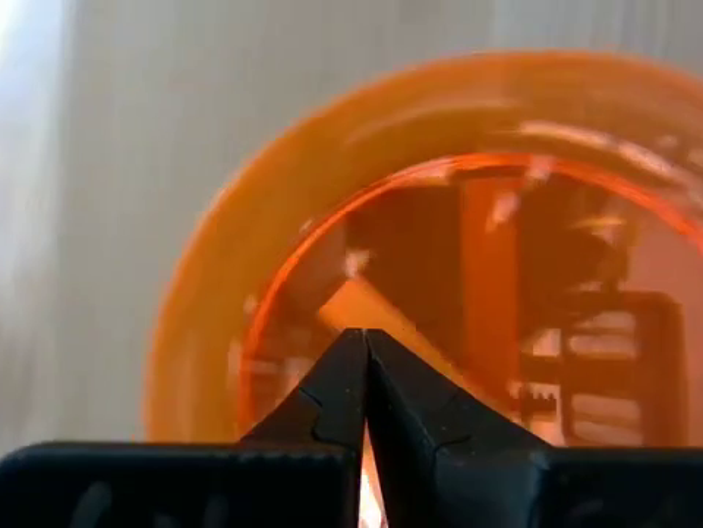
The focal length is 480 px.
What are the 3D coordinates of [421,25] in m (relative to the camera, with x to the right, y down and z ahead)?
(0.038, -0.131, 0.263)

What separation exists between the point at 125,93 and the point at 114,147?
3.3 cm

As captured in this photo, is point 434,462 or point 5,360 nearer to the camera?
point 434,462

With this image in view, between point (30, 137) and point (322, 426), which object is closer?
point (322, 426)

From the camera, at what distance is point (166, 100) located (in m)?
0.278

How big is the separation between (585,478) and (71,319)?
0.324 m

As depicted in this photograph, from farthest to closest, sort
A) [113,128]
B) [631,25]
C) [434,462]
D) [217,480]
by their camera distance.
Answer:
[113,128], [631,25], [434,462], [217,480]

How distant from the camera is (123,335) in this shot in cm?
29.0

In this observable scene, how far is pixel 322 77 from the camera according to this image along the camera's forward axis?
26.9 cm

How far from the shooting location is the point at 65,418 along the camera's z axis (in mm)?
297

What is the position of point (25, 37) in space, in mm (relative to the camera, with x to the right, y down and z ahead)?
(-204, -142, 284)

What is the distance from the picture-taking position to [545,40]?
258mm

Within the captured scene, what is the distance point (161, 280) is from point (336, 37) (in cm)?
17.6

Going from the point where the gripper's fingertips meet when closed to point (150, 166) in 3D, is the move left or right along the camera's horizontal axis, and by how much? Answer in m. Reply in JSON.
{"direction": "left", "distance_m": 0.127}

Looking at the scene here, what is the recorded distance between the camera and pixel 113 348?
0.291 m

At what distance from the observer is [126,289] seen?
288 millimetres

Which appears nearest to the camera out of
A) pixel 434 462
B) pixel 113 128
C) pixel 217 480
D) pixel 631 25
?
pixel 217 480

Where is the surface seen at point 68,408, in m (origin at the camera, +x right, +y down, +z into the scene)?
(-0.185, 0.094, 0.296)

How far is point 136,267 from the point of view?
286mm

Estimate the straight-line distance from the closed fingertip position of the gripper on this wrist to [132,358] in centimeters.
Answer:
23.3

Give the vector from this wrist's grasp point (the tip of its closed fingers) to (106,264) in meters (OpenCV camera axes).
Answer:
(-0.158, -0.019, 0.178)

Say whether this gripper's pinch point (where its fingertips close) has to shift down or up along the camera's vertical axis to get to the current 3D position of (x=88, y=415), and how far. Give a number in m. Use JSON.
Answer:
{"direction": "down", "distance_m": 0.078}

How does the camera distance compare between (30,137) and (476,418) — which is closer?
(476,418)

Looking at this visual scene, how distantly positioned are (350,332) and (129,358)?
0.239 meters

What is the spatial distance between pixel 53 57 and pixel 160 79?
7.3 centimetres

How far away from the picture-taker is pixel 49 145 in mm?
286

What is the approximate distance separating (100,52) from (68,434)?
0.244 meters
